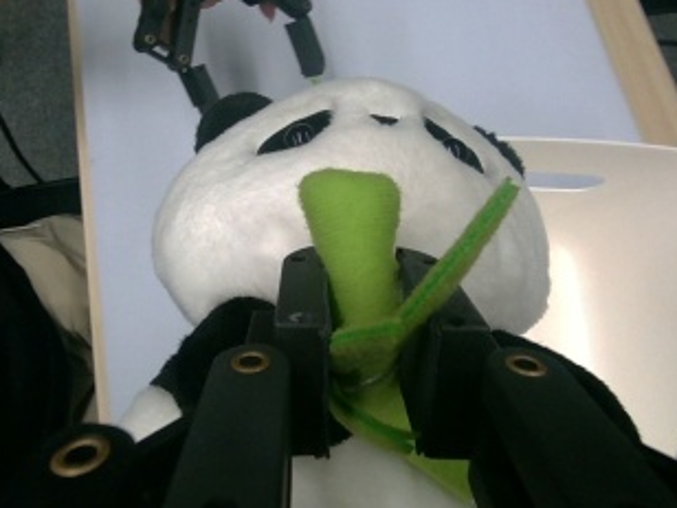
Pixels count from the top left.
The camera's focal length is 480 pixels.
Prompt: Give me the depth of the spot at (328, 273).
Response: around 9.8 centimetres

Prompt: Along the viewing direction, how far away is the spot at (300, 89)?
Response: around 44.0 centimetres

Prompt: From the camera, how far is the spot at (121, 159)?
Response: around 40.2 centimetres

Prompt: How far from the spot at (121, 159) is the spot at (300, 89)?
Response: around 17.2 centimetres

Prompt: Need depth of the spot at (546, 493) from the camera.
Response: around 5.3 centimetres

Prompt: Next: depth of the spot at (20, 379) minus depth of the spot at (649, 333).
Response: around 5.7 centimetres

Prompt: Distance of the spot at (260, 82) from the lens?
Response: around 43.7 centimetres

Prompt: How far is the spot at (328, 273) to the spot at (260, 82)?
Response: around 38.3 centimetres

